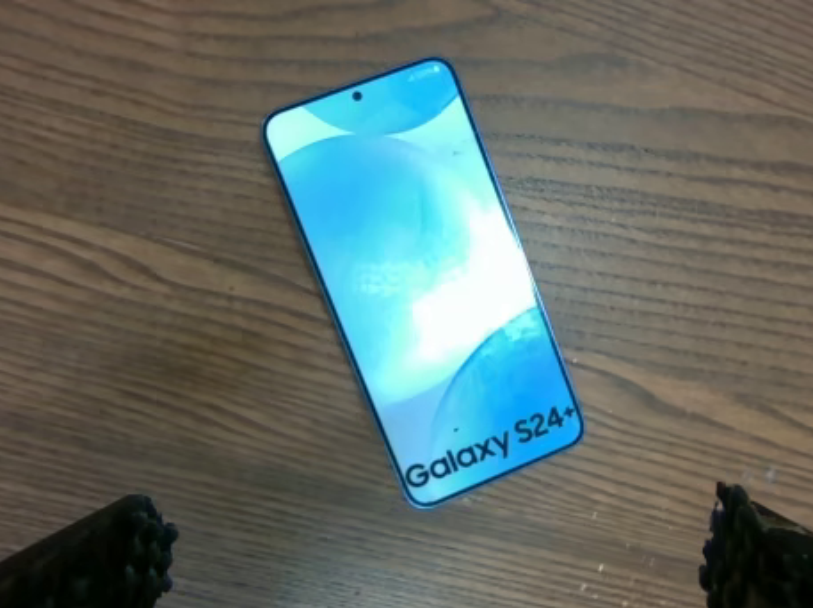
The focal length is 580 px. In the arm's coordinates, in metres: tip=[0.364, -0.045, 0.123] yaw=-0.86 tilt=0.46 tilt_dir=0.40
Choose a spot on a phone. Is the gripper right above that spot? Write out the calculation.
Phone: pixel (376, 150)
Spot straight below the gripper: (389, 403)
Error right in the picture ≈ -0.007 m
Error up in the picture ≈ 0.093 m
Picture right, in the arm's axes = (cos(yaw), sin(yaw)) = (cos(-0.86), sin(-0.86)) = (0.652, -0.758)
Picture up, in the arm's axes = (-sin(yaw), cos(yaw)) = (0.758, 0.652)
Move = error right × picture right + error up × picture up = -0.007 × (0.652, -0.758) + 0.093 × (0.758, 0.652) = (0.066, 0.066) m
Target = tip + move = (0.364, -0.045) + (0.066, 0.066) = (0.430, 0.021) m
Distance to move = √(0.066² + 0.066²) = 0.093 m
Lined up (within 0.02 m)? 0.093 ≥ 0.02, so no
